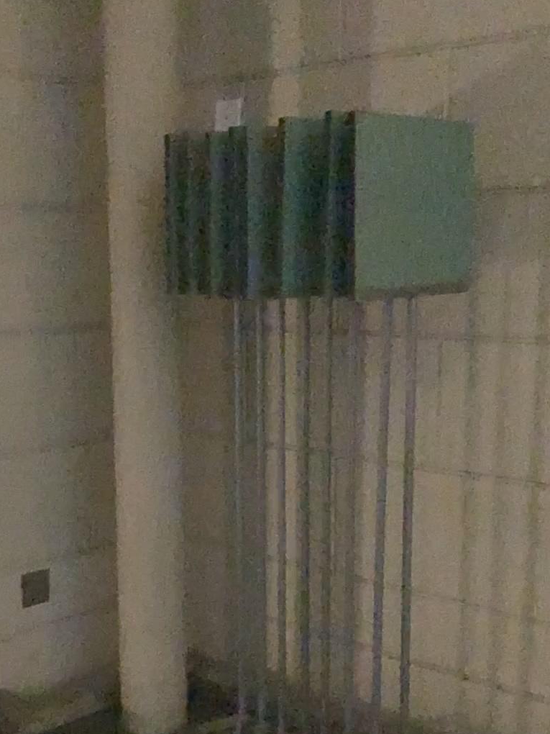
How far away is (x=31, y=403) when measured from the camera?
12.5 feet

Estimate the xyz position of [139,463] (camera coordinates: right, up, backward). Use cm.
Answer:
(-42, -29, -349)

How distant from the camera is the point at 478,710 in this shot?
3455 mm

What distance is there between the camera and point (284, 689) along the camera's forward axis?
11.9ft

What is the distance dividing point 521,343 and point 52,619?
72.2 inches

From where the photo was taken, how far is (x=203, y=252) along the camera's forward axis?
2.95 metres

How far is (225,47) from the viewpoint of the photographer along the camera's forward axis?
3897mm

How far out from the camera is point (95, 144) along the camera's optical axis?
3.65 m

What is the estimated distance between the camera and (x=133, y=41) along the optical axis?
3.34 meters

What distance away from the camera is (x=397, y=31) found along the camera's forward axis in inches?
136

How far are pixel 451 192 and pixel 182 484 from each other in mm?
1454

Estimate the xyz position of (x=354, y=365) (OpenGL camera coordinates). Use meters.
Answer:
(0.24, 0.00, -3.58)

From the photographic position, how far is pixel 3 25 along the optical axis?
363 cm

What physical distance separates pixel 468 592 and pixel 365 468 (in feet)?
1.62

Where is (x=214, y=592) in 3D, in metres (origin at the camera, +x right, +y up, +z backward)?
(-0.20, -0.74, -3.74)
